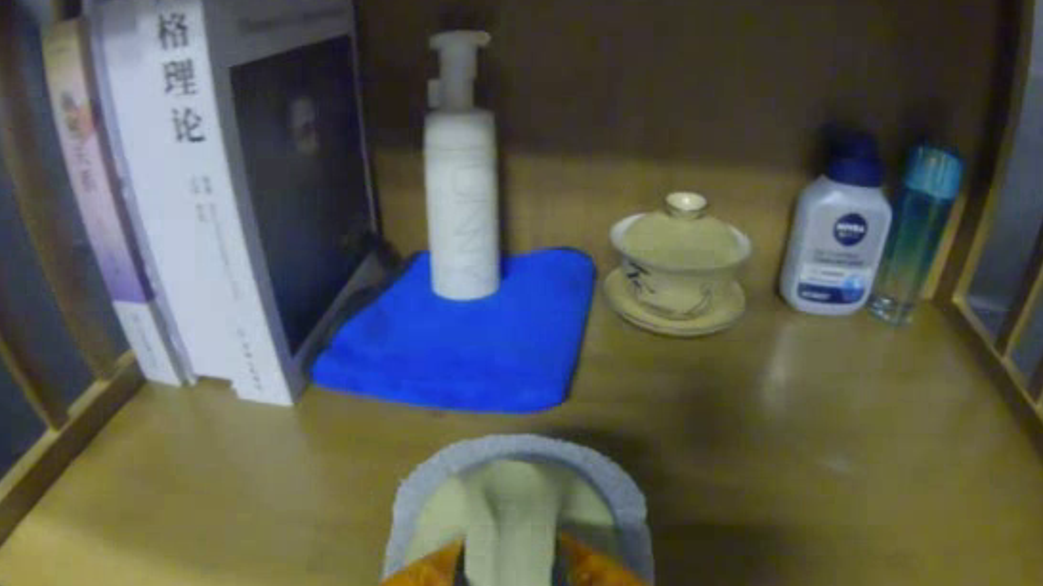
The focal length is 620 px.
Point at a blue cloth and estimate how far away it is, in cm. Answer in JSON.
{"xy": [453, 355], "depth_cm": 30.7}
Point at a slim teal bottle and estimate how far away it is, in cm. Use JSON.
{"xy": [929, 188], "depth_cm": 30.4}
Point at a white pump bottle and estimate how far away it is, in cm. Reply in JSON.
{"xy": [463, 149], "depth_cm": 34.3}
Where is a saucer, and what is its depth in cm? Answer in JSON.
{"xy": [724, 308], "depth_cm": 34.9}
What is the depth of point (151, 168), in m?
0.245
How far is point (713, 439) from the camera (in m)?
0.273
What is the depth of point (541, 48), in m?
0.341
